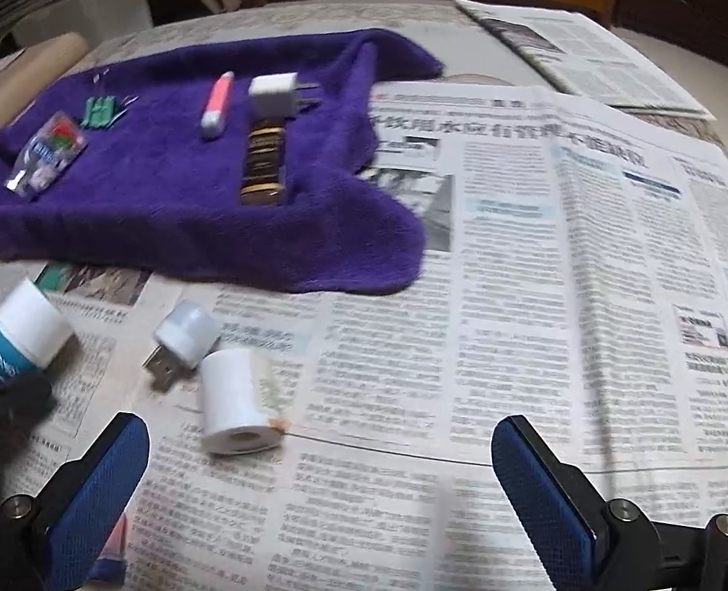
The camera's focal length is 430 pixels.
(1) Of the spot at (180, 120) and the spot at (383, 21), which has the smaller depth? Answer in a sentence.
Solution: The nearer one is the spot at (180, 120).
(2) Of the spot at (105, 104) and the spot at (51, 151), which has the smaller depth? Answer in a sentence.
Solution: The nearer one is the spot at (51, 151).
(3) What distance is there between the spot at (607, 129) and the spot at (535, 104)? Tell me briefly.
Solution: roughly 57 mm
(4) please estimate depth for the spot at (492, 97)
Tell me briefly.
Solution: Depth: 278 mm.
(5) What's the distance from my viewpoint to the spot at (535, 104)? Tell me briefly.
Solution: Around 267 mm.
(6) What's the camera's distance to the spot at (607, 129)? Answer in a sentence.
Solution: That's 255 mm.
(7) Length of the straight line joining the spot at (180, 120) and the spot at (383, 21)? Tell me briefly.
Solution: About 256 mm apart.
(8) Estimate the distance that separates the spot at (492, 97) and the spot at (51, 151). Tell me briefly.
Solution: Looks like 330 mm.
